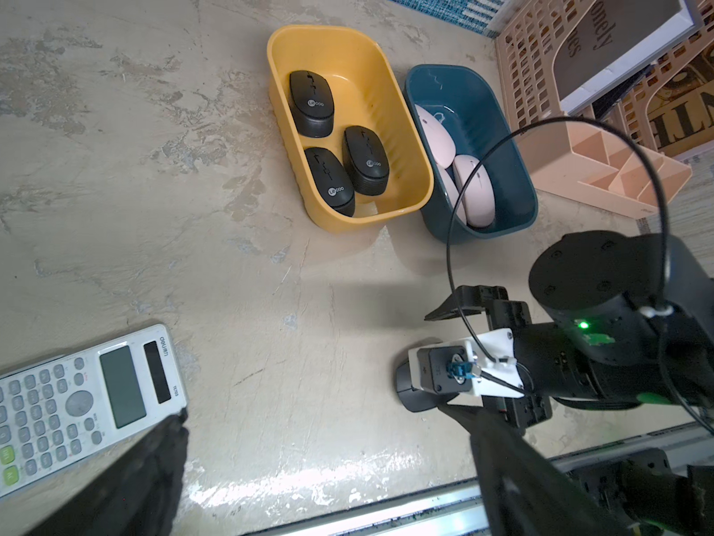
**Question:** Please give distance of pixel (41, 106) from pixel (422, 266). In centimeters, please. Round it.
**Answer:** That's roughly 45 centimeters.

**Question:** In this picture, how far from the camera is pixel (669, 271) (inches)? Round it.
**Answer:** Depth: 7 inches.

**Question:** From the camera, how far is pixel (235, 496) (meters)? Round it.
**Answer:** 0.27 meters from the camera.

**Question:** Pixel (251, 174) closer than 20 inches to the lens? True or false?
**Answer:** True.

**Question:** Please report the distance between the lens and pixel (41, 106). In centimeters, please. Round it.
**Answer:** 28 centimeters.

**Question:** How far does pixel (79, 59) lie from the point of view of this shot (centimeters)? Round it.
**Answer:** It's roughly 30 centimeters from the lens.

